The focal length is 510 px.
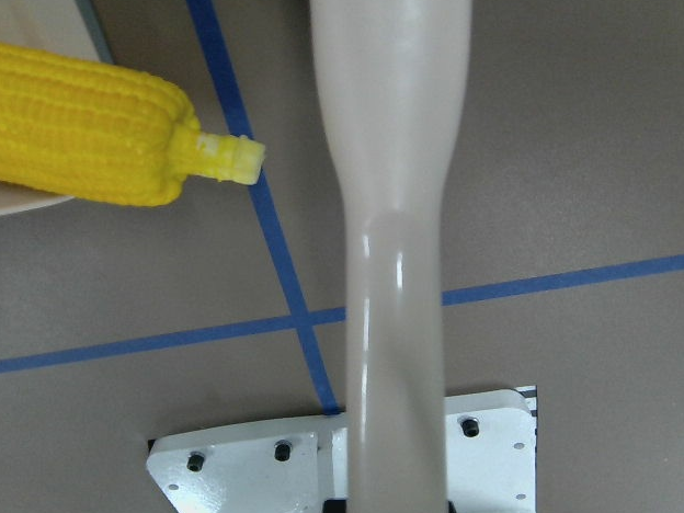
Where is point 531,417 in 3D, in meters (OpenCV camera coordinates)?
(0.114, 0.097, 0.306)

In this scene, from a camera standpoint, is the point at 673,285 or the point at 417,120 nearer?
the point at 417,120

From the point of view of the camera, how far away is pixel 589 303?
0.28 meters

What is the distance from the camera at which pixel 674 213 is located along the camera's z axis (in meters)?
0.24

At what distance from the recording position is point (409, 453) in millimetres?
123

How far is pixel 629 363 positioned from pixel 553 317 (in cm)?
6.4

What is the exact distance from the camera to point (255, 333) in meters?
0.29

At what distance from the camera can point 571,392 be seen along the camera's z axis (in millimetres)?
313

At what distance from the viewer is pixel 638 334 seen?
0.939 ft

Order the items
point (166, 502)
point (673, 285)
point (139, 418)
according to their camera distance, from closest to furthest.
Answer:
point (673, 285) → point (139, 418) → point (166, 502)

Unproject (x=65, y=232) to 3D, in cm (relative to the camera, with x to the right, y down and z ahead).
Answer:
(-13.9, -1.2, 25.5)

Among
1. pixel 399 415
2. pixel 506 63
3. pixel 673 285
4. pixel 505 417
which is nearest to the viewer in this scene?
pixel 399 415

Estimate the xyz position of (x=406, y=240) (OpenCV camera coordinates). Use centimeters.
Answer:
(1.6, -0.4, 12.9)

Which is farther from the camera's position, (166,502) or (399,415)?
(166,502)

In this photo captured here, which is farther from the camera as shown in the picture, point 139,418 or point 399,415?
point 139,418

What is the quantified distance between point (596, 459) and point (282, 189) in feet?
0.95

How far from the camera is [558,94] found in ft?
0.70

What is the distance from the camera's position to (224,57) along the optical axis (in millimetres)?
207

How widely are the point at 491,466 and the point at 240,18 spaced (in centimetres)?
30.0

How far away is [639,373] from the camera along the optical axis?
303 mm

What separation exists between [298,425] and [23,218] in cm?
19.5

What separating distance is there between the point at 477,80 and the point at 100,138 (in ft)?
0.48

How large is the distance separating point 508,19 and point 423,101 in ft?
0.32
